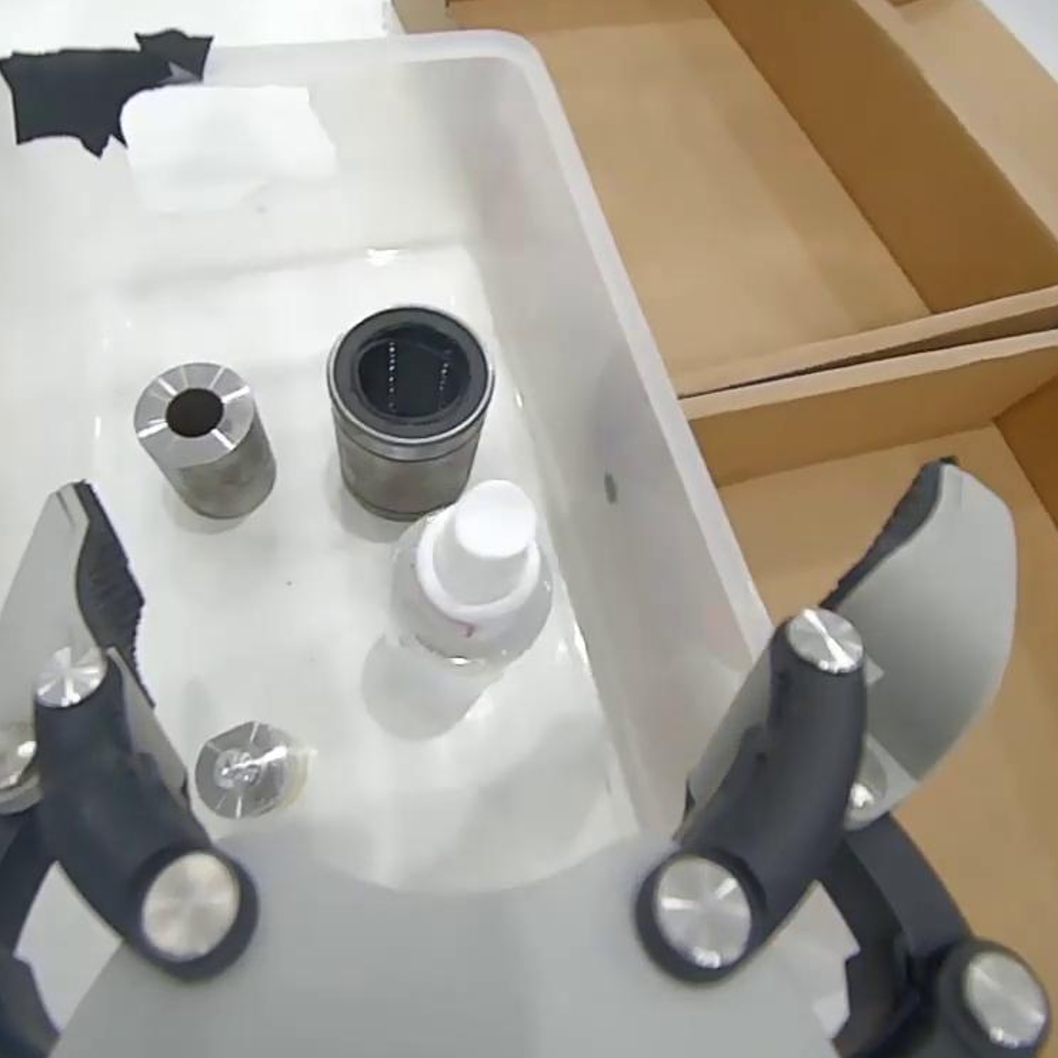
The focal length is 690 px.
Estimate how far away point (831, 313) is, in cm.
32.9
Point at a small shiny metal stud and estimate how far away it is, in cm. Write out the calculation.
Position in the image: (247, 766)
Opposite edges: (234, 727), (268, 813)
Span in the image = √((268 − 234)² + (813 − 727)²) = 92 px
Real span ≈ 2.5 cm
Distance = focal length × real span / span in the image = 690 × 2.5 / 92 = 18.8 cm
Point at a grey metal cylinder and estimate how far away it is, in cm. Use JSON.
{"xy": [207, 434], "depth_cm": 21.6}
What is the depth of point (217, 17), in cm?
38.7
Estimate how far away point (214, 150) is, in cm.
24.9
